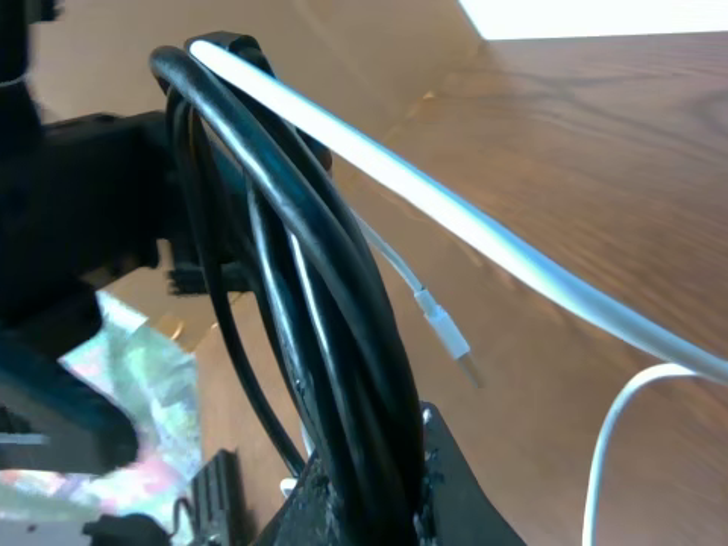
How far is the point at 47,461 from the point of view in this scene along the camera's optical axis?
11.0cm

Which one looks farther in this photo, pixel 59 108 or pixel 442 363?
pixel 59 108

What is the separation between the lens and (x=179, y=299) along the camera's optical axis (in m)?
0.922

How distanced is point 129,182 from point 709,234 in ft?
1.334

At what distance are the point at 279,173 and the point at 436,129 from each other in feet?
2.593

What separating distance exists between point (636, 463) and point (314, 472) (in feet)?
1.054

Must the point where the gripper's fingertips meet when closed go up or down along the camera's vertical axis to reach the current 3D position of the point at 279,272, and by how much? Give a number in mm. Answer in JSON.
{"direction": "up", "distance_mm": 34}

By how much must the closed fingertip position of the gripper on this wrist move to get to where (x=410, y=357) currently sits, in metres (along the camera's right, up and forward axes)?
(0.047, -0.055, 0.430)

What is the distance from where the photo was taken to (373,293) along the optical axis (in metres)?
0.068

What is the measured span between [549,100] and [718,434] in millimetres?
472

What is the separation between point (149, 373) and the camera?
38.29 inches

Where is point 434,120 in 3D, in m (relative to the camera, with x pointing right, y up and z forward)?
(0.121, 0.262, 0.839)

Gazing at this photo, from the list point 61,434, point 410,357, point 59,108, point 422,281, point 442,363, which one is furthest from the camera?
point 59,108

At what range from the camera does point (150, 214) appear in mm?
179

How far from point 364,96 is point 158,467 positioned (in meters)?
0.875

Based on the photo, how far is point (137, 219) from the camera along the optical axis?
0.180 metres

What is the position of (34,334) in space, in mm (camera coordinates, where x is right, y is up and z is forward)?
(-100, -19, 150)

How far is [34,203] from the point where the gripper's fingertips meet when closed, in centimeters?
12.2

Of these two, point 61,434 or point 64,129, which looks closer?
point 61,434

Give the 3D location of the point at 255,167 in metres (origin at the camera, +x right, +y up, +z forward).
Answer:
(-0.015, 0.015, 0.069)

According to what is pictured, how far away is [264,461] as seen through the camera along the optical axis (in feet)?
1.936

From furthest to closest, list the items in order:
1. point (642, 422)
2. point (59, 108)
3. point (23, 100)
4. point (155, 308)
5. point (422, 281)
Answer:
point (155, 308), point (59, 108), point (422, 281), point (642, 422), point (23, 100)

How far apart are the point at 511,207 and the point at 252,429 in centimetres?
43.4

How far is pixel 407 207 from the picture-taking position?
723 mm

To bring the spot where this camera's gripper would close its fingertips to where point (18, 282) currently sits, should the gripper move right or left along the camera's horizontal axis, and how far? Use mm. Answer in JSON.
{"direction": "left", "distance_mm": 105}

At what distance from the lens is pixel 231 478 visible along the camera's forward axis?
59.7cm
